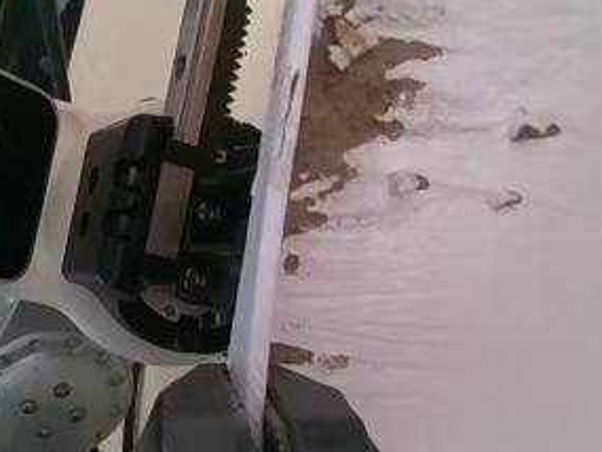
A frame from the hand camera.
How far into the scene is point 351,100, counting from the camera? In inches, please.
Approximately 5.0 inches.
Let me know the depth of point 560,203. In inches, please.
It's about 5.4 inches away.
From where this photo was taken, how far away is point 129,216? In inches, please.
It's roughly 6.3 inches from the lens.
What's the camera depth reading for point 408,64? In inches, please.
5.1 inches.
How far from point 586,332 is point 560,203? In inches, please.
The distance is about 0.8 inches.
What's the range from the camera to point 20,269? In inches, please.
It's about 6.7 inches away.
